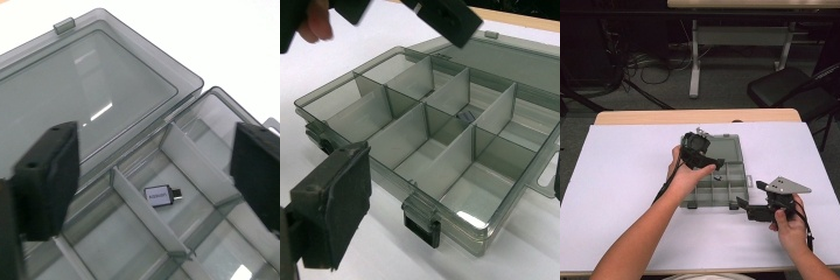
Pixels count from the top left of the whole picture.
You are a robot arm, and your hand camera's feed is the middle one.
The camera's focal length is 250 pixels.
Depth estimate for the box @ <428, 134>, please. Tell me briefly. Looks like 22.8 centimetres.
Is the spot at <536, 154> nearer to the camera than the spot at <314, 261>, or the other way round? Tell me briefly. That's the spot at <314, 261>.
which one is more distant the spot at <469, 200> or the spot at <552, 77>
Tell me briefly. It's the spot at <552, 77>.
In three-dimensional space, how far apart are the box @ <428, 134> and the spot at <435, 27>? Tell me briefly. About 9.6 centimetres, straight-line.
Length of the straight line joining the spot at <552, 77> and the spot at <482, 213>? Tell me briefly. About 18.5 centimetres, straight-line.
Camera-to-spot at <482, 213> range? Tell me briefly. About 17.4 centimetres.
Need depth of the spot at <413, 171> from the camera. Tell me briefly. About 20.9 centimetres.
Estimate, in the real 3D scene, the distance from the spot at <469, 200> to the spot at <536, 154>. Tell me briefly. ~6.0 centimetres
